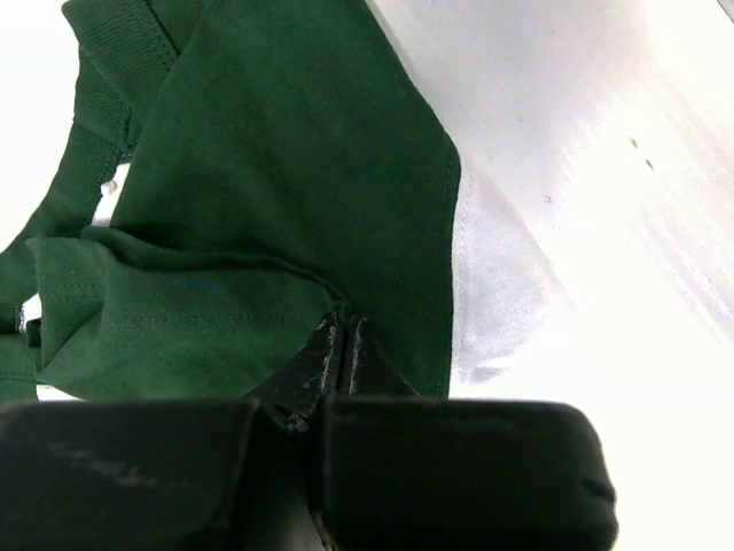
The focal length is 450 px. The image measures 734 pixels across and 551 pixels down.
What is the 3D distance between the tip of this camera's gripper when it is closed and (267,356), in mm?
34

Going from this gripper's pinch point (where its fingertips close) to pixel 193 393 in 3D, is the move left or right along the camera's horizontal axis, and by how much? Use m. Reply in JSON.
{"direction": "left", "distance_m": 0.062}

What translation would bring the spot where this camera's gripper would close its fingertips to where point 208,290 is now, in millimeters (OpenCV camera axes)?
(-49, -13, 7)

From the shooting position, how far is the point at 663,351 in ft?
0.476

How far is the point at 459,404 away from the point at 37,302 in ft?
0.773

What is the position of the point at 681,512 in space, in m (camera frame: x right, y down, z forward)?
(0.113, 0.084, 0.161)

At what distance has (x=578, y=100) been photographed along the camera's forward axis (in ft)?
0.426

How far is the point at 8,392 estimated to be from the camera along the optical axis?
22.0 cm

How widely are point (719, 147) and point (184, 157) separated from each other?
16.3cm

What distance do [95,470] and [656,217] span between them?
15.1 centimetres

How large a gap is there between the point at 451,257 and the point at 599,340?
5.7 centimetres

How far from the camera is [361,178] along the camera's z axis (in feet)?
0.476

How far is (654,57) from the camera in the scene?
12.2 centimetres

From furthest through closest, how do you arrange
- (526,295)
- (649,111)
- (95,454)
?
(526,295)
(649,111)
(95,454)

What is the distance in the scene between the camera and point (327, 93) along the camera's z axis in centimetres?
14.0

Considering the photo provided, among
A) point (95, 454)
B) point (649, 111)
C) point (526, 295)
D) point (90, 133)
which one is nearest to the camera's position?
point (95, 454)

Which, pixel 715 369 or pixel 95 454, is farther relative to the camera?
pixel 715 369

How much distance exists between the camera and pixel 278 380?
9.1 cm

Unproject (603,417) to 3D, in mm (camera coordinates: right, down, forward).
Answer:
(83, 48, 157)

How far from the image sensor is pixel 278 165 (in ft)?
0.489

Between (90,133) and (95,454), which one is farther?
(90,133)

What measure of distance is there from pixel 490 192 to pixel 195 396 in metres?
0.134

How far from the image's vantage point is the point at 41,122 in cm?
18.0

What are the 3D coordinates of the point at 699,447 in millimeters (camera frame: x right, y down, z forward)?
(113, 57, 152)

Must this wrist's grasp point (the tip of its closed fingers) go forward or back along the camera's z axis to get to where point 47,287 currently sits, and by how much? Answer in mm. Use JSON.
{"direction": "forward", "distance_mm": 27}

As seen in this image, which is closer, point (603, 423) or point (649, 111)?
point (649, 111)

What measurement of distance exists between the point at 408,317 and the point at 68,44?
162 mm
